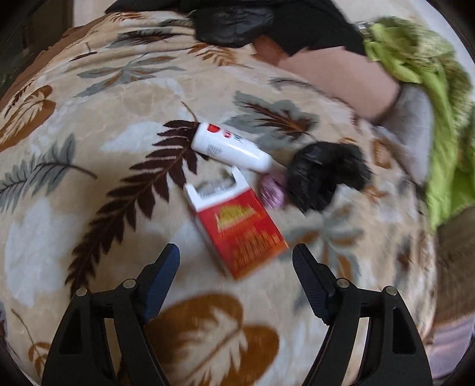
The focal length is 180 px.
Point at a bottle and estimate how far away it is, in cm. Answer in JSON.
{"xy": [213, 141], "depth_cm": 15.7}
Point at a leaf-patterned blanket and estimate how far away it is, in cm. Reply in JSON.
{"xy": [98, 160], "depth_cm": 13.2}
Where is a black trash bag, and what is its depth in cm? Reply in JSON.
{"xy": [320, 166], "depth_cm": 14.4}
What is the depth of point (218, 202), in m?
0.145
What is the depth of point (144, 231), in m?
0.134
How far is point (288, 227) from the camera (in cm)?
18.0
